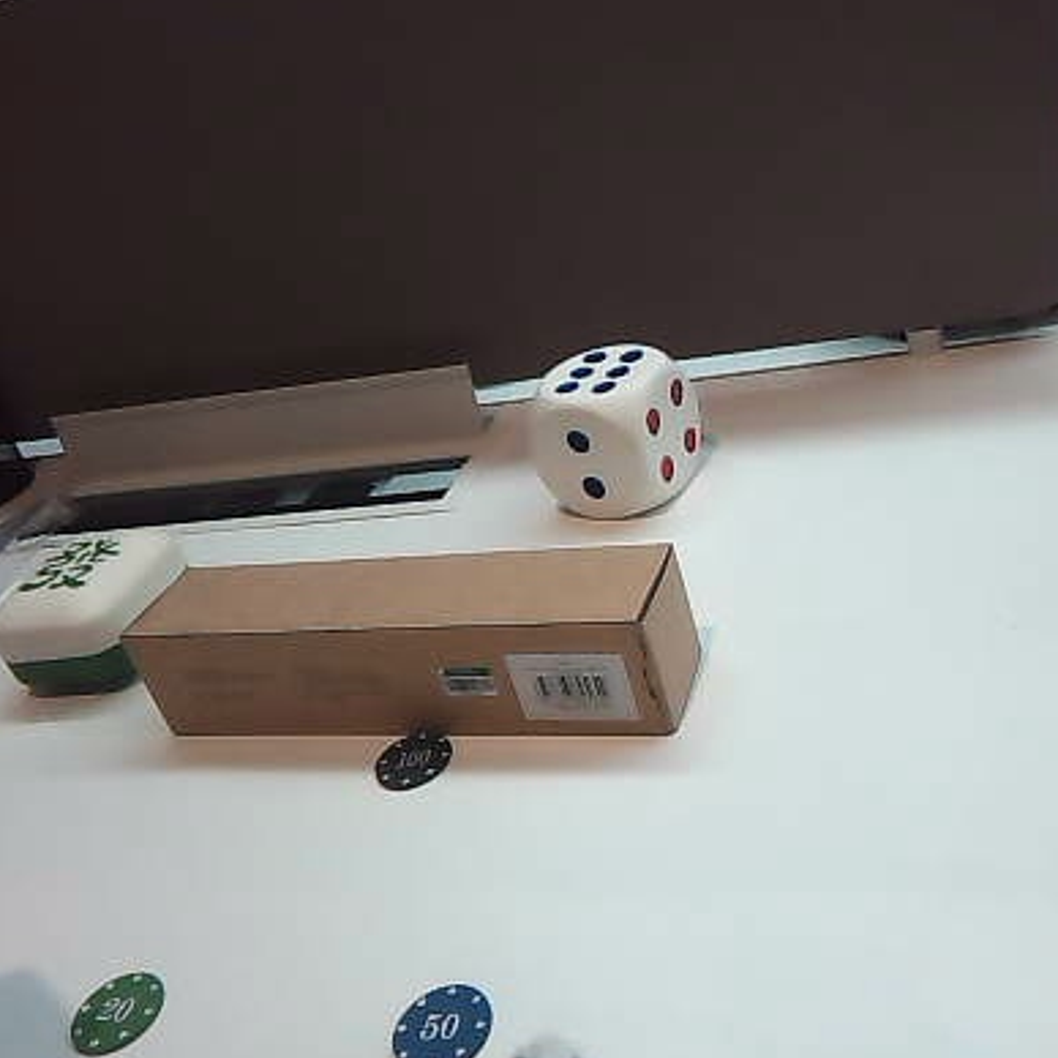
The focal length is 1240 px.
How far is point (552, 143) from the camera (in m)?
0.797
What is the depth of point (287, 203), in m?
0.861
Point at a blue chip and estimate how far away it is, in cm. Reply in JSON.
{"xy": [443, 1032], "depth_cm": 47.1}
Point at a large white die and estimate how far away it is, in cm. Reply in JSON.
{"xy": [614, 429], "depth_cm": 72.2}
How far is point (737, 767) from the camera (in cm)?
55.6
